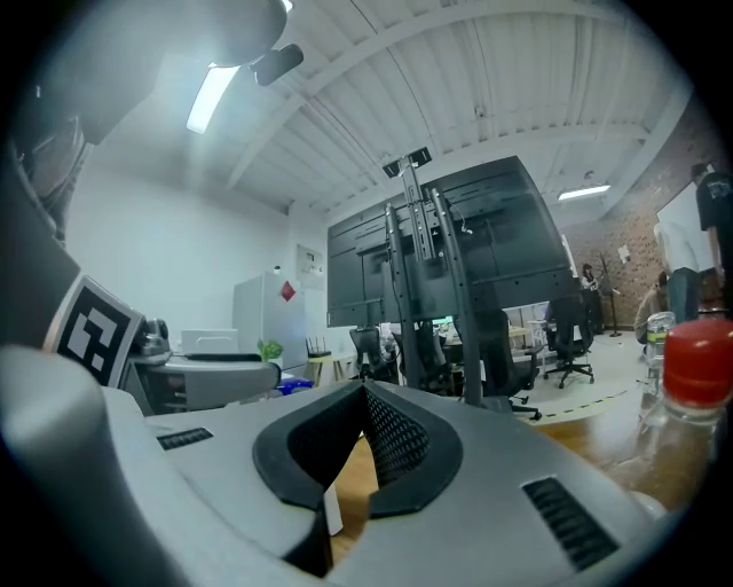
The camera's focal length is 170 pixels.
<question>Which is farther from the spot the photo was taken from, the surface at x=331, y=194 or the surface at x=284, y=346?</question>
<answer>the surface at x=331, y=194</answer>
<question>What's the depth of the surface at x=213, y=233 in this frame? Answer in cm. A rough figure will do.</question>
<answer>about 153 cm</answer>
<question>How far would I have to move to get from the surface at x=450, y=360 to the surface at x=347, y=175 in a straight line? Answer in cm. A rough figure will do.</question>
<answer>about 269 cm</answer>
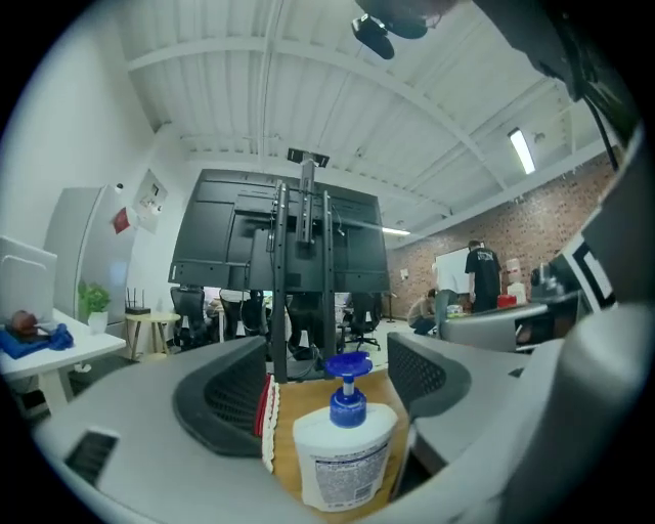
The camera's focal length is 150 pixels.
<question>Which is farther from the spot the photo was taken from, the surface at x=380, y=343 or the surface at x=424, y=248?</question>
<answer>the surface at x=424, y=248</answer>
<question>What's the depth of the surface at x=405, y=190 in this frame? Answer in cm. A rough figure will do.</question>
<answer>about 285 cm</answer>
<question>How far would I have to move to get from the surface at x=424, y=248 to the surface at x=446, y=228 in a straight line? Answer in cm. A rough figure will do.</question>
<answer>about 86 cm</answer>
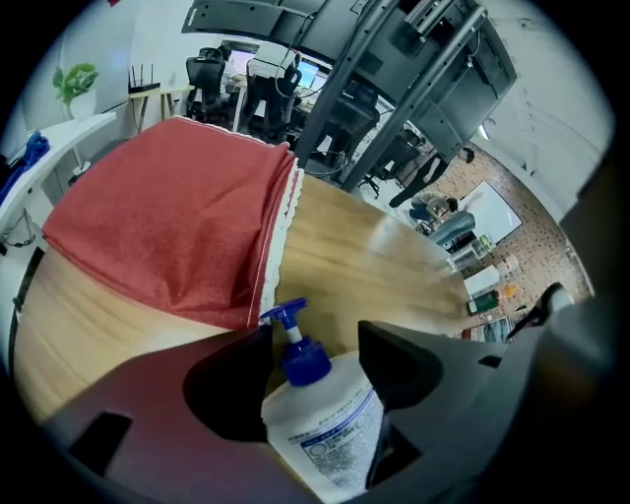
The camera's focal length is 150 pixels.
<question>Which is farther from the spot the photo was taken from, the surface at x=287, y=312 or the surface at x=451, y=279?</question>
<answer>the surface at x=451, y=279</answer>
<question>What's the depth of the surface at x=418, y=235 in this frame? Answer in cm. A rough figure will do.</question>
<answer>about 40 cm</answer>
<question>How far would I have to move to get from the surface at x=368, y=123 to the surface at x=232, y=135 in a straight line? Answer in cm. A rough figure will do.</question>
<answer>about 112 cm</answer>
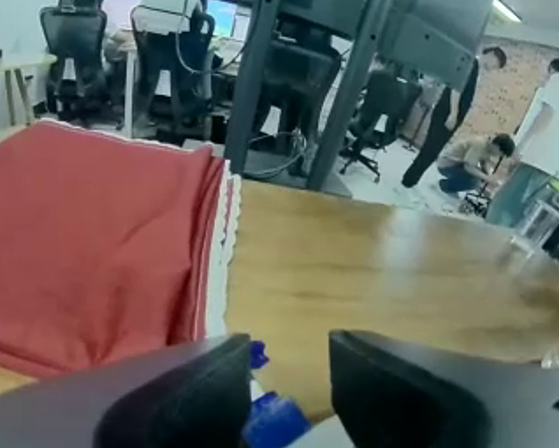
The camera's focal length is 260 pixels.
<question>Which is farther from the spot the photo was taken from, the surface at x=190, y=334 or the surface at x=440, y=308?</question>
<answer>the surface at x=440, y=308</answer>
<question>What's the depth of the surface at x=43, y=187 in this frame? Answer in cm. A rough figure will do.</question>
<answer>about 23 cm</answer>
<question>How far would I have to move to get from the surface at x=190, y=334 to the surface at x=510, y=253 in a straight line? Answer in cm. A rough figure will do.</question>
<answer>about 55 cm</answer>
